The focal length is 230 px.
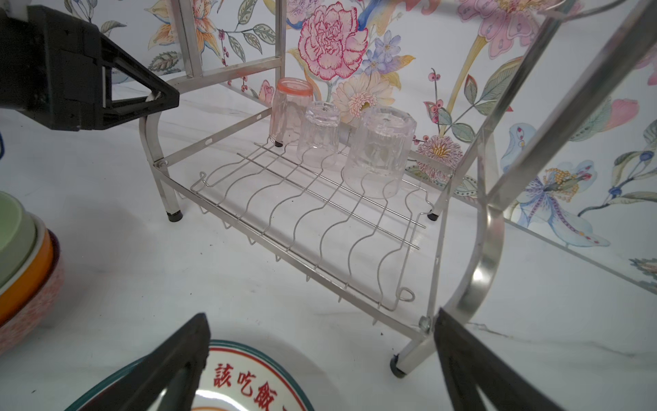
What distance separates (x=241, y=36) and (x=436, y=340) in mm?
699

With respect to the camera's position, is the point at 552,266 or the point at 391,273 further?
the point at 552,266

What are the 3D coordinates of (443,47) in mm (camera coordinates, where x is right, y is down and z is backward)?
(209, -232, -386)

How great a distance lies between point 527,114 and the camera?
1.217 feet

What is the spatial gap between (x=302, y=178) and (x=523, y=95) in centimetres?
37.3

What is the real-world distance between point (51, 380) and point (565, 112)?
1.253ft

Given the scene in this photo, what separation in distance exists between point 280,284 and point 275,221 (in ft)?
0.291

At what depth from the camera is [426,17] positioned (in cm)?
37.9

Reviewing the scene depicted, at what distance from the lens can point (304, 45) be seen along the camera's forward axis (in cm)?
51.0

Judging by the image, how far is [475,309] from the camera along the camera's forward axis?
0.477 ft

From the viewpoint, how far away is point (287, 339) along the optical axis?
22.6 centimetres

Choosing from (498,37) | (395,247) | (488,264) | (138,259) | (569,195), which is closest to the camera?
(488,264)

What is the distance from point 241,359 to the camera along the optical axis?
0.183m

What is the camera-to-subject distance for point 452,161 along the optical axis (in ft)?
1.500

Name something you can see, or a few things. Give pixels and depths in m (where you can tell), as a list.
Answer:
- orange bowl [31, 281]
- sunburst plate [249, 384]: 0.177 m
- pink-patterned bowl [31, 317]
- pink cup [289, 110]: 0.348 m

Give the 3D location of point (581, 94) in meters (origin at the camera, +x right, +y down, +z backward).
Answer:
(0.122, -0.043, -0.107)

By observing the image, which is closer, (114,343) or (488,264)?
(488,264)

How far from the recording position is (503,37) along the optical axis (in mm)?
344
